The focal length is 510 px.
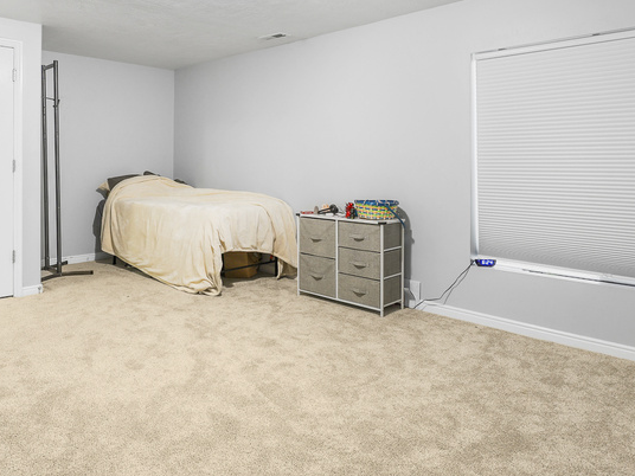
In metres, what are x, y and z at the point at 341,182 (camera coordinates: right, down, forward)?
(0.20, -0.53, 4.80)

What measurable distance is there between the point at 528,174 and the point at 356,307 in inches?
64.9

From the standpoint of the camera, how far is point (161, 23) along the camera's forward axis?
4.21m

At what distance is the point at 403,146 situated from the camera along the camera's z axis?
429 centimetres

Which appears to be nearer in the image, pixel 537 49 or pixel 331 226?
pixel 537 49

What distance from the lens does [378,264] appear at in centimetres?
403

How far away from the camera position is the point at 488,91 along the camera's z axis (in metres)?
3.81

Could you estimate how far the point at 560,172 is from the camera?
3.60 metres

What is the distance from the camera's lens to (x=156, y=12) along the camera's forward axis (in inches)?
153

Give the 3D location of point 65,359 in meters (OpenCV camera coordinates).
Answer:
(-1.51, 0.71, 2.97)

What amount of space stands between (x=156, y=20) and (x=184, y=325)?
2572 mm

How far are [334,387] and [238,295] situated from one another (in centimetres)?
196

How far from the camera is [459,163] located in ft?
13.1

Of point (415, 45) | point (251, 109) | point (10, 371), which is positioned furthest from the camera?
point (251, 109)

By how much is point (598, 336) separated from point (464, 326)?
2.71ft

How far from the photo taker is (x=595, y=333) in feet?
11.5

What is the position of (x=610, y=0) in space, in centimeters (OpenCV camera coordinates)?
(180, -149, 325)

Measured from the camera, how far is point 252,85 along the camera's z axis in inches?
217

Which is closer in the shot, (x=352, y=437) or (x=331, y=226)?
(x=352, y=437)

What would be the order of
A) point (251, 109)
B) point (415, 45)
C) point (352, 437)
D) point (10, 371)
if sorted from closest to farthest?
point (352, 437)
point (10, 371)
point (415, 45)
point (251, 109)

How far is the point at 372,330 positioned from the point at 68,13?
11.4ft

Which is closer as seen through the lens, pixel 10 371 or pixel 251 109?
pixel 10 371

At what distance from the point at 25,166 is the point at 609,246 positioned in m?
4.52
